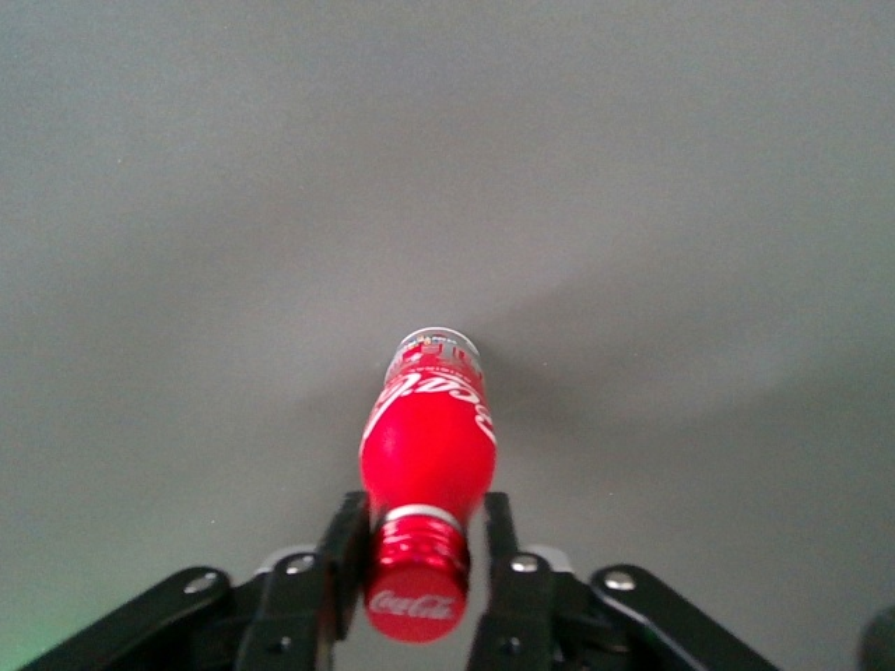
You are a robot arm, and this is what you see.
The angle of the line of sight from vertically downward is 13 deg.
